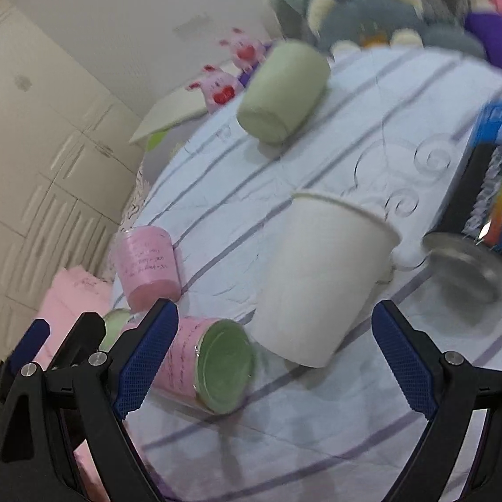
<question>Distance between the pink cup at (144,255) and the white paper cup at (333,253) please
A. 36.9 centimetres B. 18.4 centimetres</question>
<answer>B</answer>
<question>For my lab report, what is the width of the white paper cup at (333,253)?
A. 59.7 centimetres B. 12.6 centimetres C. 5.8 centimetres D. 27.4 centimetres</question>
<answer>C</answer>
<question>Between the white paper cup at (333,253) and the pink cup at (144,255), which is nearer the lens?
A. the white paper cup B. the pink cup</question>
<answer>A</answer>
